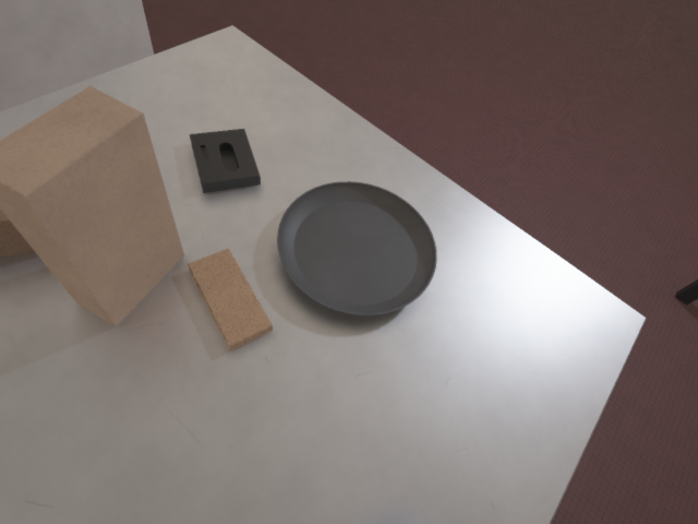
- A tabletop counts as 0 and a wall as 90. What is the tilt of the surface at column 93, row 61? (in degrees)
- approx. 90°
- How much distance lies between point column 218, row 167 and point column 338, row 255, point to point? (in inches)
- approx. 7 inches
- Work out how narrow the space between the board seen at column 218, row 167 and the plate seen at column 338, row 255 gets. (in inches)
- approx. 2 inches
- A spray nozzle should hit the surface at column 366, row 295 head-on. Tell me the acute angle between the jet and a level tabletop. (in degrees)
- approx. 90°
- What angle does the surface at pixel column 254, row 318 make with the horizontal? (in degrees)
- approx. 0°
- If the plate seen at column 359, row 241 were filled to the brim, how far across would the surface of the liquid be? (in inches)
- approx. 7 inches
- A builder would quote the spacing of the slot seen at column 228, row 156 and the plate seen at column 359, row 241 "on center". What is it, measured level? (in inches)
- approx. 7 inches
